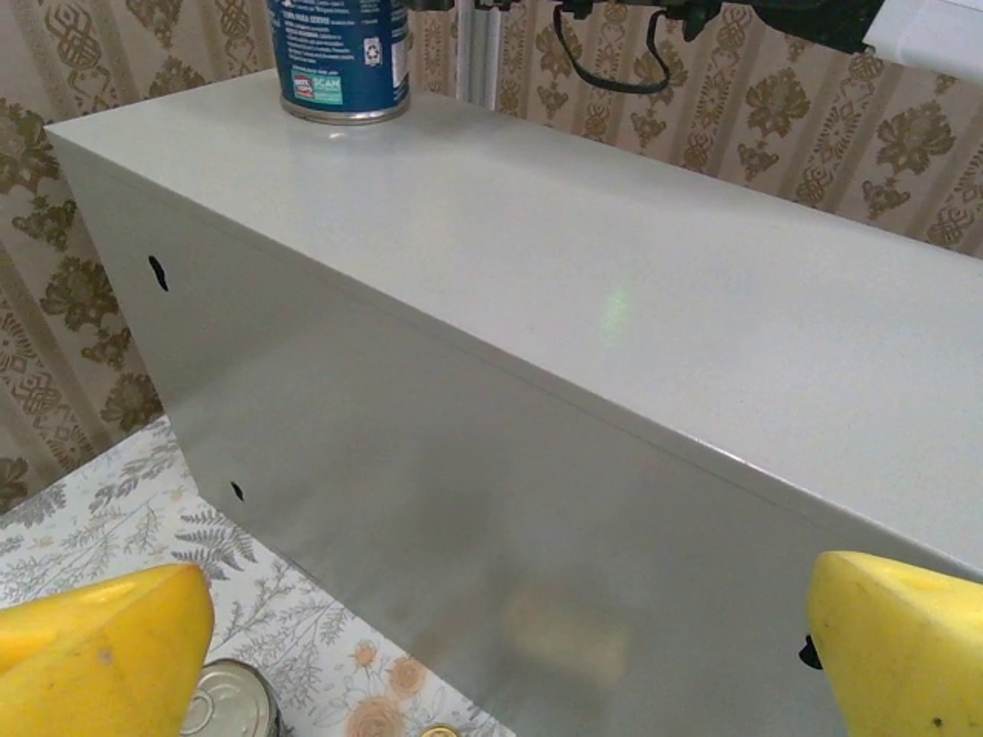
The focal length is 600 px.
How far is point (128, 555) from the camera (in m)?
0.520
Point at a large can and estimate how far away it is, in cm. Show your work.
Location: (340, 49)
Edge pixels: (277, 62), (406, 62)
Span in the image = 406 − 277 = 129 px
Physical span ≈ 7.7 cm
Distance from the camera = focal length × physical span / span in the image = 600 × 7.7 / 129 = 35.8 cm
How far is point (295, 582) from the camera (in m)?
0.513
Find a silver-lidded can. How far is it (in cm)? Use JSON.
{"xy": [234, 702], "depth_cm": 34.6}
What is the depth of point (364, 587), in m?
0.447
